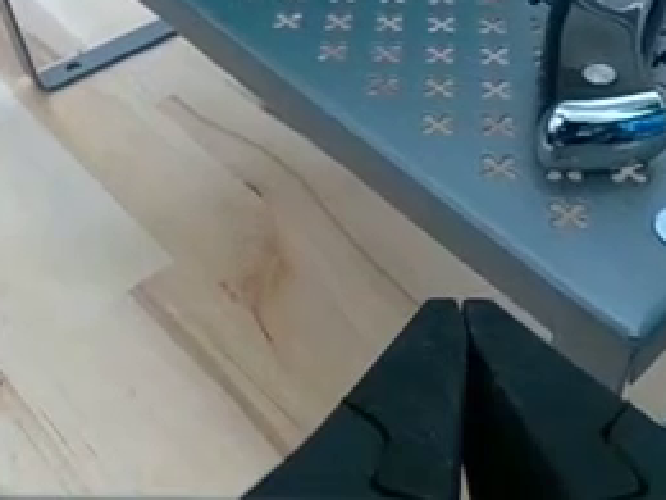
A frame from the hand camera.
the spot at pixel (380, 55)/the spot at pixel (516, 452) farther from lens: spot at pixel (380, 55)
excess range of the spot at pixel (193, 232) relative to the spot at pixel (651, 214) (centimetres): 19.2
nearer of the spot at pixel (334, 70) and the spot at pixel (587, 67): spot at pixel (587, 67)
the spot at pixel (516, 452) ↔ the spot at pixel (587, 67) distance (centimetres): 9.1
